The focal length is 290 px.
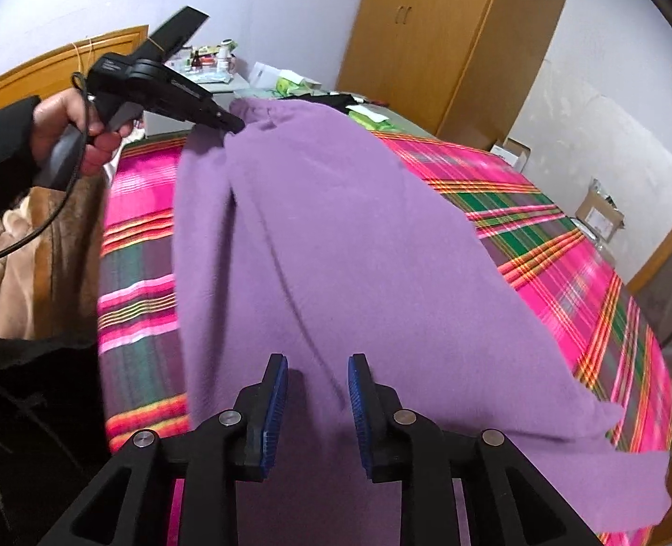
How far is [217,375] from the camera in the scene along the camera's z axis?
0.120m

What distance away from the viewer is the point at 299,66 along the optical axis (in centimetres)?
130.4

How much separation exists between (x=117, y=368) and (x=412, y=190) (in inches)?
10.09

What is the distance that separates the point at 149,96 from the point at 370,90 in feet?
4.437

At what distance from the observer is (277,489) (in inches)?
3.74

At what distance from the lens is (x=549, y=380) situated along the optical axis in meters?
0.152

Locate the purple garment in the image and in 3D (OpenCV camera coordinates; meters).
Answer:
(346, 246), at (0.007, -0.018, 0.191)

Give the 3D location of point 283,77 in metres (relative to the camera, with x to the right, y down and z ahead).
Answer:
(-0.172, -0.686, 0.835)

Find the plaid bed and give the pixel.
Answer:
[582,264]

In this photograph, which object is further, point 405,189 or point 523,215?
point 523,215

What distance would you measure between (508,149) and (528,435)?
1.489 meters

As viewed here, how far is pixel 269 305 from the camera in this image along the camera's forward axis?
153mm

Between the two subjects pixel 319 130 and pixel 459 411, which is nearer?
pixel 459 411

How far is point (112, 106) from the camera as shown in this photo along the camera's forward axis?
0.171m

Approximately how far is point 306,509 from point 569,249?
1.655ft

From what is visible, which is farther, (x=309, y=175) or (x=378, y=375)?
(x=309, y=175)

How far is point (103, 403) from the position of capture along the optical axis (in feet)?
0.319

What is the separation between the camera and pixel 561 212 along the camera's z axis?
1.632 ft

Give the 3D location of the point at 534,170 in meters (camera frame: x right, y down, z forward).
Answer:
(0.998, -0.525, 1.147)
